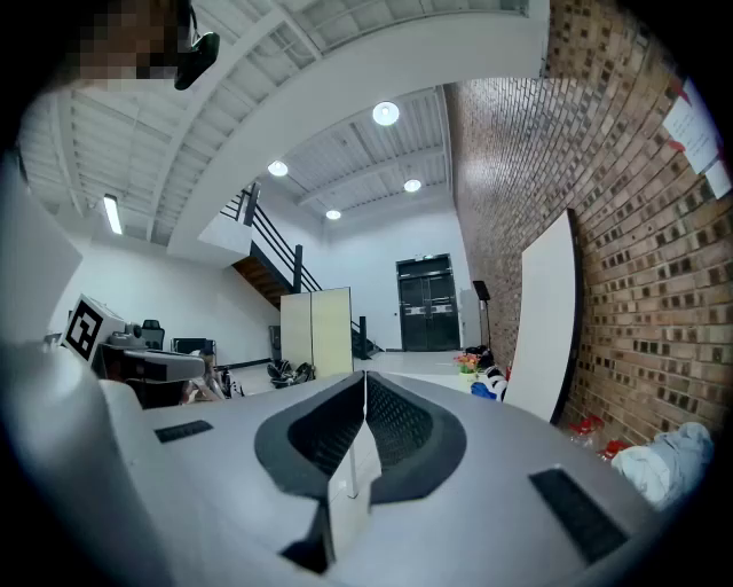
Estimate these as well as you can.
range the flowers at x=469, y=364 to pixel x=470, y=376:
0.08 metres
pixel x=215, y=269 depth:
3.41 metres
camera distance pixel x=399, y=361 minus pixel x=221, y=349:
1.23 metres
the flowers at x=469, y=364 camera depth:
0.89 metres
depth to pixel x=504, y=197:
1.70 metres
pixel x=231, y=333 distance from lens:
3.61 metres
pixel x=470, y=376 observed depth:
0.88 metres
